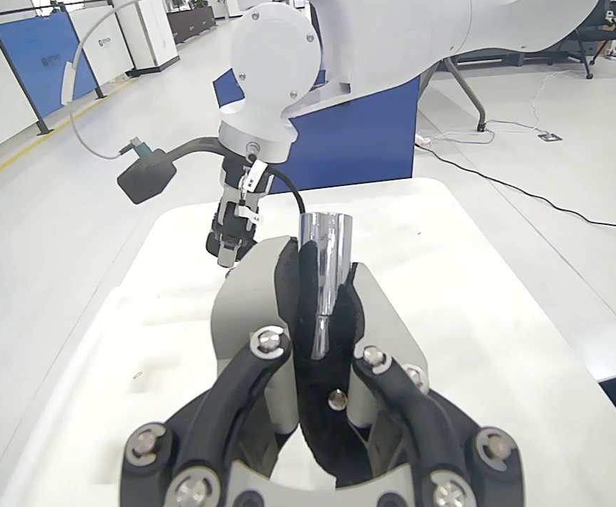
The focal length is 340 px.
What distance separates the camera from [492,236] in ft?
5.01

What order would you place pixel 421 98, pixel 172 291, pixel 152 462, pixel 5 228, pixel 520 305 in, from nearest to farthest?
pixel 152 462 < pixel 520 305 < pixel 172 291 < pixel 5 228 < pixel 421 98

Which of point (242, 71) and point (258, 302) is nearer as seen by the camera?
point (258, 302)

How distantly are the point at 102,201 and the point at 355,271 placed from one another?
2507 mm

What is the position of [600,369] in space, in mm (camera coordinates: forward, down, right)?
(577, 215, 546)

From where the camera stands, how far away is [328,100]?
0.33 meters

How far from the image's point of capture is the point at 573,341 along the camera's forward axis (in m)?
0.66

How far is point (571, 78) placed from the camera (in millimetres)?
3281

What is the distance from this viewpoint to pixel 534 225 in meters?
1.54

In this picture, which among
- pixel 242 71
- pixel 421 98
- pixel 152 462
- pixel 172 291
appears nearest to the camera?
pixel 152 462

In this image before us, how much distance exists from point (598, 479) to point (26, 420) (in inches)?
57.02

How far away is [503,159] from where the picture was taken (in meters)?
2.09

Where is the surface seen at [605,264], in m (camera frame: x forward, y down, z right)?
(1.287, 0.043, 1.212)

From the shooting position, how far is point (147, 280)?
1.799ft

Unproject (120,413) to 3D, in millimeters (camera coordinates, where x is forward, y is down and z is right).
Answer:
(333, 160, -189)

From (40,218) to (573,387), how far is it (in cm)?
269.0

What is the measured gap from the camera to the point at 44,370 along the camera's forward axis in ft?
3.92

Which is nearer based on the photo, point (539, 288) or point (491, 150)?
point (539, 288)

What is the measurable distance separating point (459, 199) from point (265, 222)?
148.2 centimetres

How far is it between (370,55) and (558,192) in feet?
6.30

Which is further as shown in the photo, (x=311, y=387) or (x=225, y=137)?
(x=225, y=137)

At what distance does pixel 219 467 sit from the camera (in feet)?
0.21

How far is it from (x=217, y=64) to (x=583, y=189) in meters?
5.19
